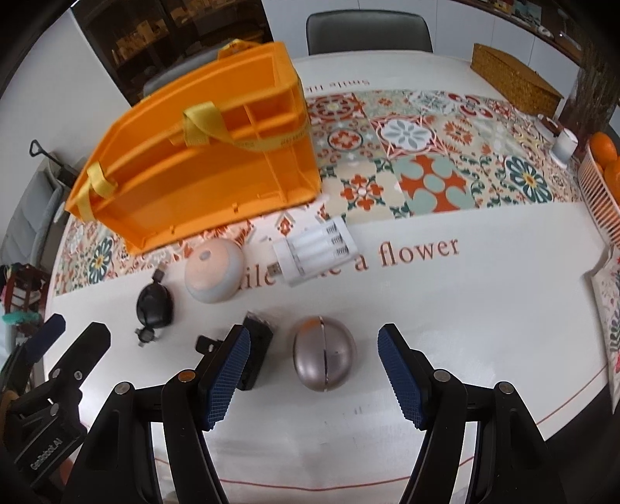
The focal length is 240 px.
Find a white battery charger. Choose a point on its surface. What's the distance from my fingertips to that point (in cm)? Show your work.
Where the fingertips would meet: at (315, 333), depth ~ 12.9 cm
White battery charger: at (314, 250), depth ~ 23.6 cm
Forward = object depth - fingertip depth = 23.6 - 12.9 = 10.7 cm
Right of the fingertips ~ 0.0 cm
Down from the fingertips ~ -5.3 cm
Straight-line distance = sqrt(forward**2 + right**2 + down**2) = sqrt(10.7**2 + 0.0**2 + (-5.3)**2) = 11.9 cm
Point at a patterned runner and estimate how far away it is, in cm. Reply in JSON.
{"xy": [426, 155], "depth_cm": 27.0}
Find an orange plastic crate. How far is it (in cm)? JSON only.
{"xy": [201, 163], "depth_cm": 19.1}
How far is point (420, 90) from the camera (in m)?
0.340
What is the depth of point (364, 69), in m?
0.398
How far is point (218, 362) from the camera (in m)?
0.085
